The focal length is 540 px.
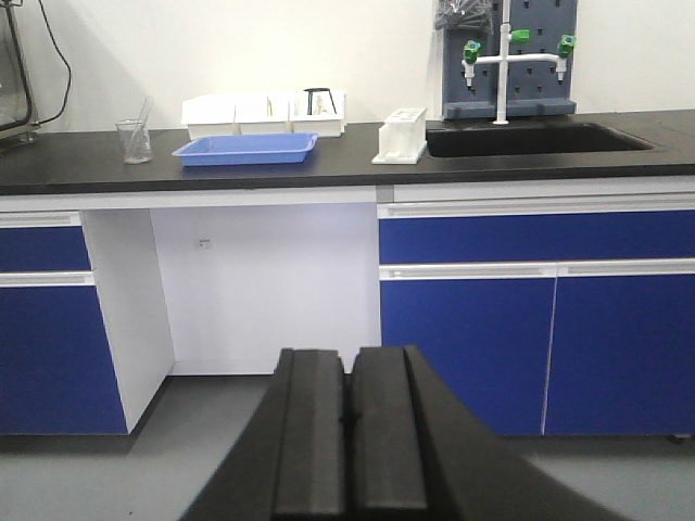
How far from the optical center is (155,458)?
1.42 m

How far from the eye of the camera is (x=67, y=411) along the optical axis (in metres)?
1.38

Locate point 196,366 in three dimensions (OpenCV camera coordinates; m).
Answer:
(-0.475, 0.386, 1.718)

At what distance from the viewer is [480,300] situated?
3.930 feet

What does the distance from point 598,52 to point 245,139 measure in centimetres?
110.7

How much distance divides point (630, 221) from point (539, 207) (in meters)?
0.19

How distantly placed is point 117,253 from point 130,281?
0.340 feet

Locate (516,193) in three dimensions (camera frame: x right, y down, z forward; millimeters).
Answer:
(349, -105, 1103)

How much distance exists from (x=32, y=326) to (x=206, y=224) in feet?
1.64

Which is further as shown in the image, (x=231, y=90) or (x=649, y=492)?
(x=231, y=90)

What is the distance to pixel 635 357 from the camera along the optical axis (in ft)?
3.99

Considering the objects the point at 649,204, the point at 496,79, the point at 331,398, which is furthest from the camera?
the point at 496,79

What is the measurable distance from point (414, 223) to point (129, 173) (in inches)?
25.35

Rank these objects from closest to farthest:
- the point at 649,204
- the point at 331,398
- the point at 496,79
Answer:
the point at 331,398 → the point at 649,204 → the point at 496,79

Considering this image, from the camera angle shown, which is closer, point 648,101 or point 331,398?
point 331,398

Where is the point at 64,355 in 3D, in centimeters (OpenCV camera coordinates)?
(-68.2, 26.8, 132.3)

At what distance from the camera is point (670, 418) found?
126.3 centimetres

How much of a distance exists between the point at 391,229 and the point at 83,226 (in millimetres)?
683

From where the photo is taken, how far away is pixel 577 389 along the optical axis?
125.5cm

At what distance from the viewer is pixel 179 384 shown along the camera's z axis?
5.659 feet

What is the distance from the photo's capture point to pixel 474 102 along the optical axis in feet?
5.51

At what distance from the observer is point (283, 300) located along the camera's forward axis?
161.9 centimetres

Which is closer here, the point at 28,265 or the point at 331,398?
the point at 331,398
